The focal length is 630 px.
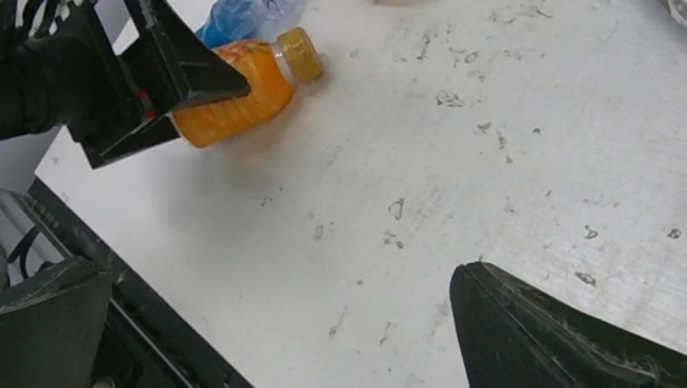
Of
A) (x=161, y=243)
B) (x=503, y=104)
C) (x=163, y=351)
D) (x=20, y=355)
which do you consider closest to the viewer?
(x=20, y=355)

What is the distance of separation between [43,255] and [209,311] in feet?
0.844

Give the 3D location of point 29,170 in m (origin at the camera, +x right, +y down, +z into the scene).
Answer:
(-0.387, -0.029, 0.737)

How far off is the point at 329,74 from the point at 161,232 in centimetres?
19.5

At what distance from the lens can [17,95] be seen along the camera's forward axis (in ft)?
1.115

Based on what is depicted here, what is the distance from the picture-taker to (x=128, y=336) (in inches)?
19.17

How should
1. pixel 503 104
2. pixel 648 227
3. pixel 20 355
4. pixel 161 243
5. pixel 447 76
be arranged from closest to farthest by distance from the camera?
pixel 20 355, pixel 648 227, pixel 503 104, pixel 447 76, pixel 161 243

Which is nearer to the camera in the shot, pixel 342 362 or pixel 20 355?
pixel 20 355

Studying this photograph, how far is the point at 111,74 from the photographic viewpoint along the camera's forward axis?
1.239ft

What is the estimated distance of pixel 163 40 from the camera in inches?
14.82

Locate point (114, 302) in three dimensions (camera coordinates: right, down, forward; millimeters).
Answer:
(-197, 93, 519)

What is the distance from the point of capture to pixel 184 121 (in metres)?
0.467

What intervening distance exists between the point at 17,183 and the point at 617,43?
0.664 m

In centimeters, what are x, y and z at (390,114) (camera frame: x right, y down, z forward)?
(3.1, -5.5, 43.4)

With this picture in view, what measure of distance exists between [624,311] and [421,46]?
22.4 cm

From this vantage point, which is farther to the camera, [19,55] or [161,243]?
[161,243]

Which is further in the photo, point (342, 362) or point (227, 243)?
point (227, 243)

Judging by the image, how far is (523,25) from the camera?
403mm

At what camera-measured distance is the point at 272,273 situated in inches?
17.15

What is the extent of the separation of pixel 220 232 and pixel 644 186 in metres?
0.295

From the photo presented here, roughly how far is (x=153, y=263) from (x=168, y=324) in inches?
2.41

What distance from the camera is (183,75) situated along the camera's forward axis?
0.382m

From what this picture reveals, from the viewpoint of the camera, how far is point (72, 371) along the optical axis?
0.123 m
